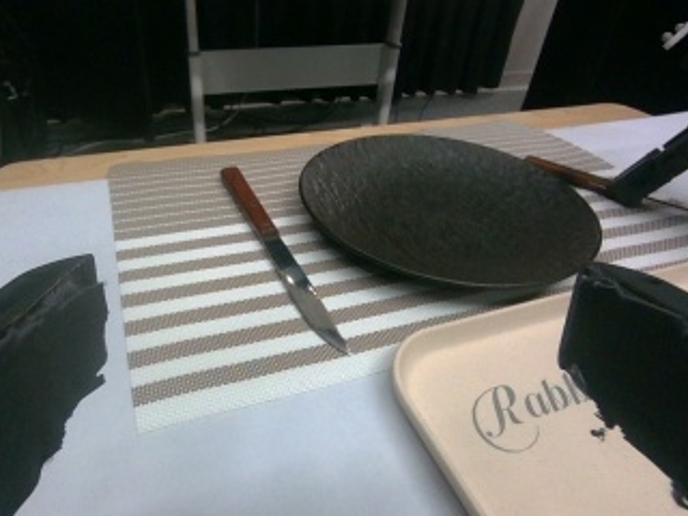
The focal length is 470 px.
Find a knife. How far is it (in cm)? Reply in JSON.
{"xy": [293, 276], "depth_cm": 28.8}
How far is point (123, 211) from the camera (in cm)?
34.4
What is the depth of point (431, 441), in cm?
19.5
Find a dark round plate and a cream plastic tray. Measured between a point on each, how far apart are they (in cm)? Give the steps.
Dark round plate: pixel (437, 207), depth ≈ 35.1 cm
Cream plastic tray: pixel (502, 413), depth ≈ 21.5 cm
Offset in the image plane ≈ 11.1 cm
Depth offset = 35.1 - 21.5 = 13.6 cm
Total distance = √(offset in the image plane² + depth offset²) = √(11.1² + 13.6²) = 17.6 cm
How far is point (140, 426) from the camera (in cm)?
20.6
